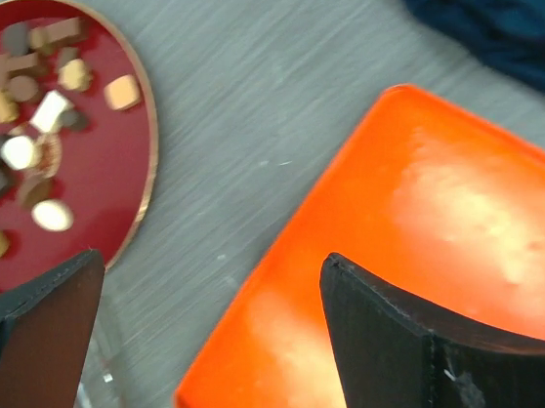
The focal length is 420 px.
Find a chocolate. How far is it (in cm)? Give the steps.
Location: (16, 32)
Edges: (14, 23), (14, 56)
Apparent span = 56 - 23 = 33 px
True span ≈ 3.3 cm
Depth = focal length * true span / apparent span = 420 * 3.3 / 33 = 42.0 cm
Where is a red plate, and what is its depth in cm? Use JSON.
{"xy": [104, 174], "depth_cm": 39.6}
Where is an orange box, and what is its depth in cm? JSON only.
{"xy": [467, 216], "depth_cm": 30.7}
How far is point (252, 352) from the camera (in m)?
0.352
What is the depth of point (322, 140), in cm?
34.0
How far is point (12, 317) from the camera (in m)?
0.086
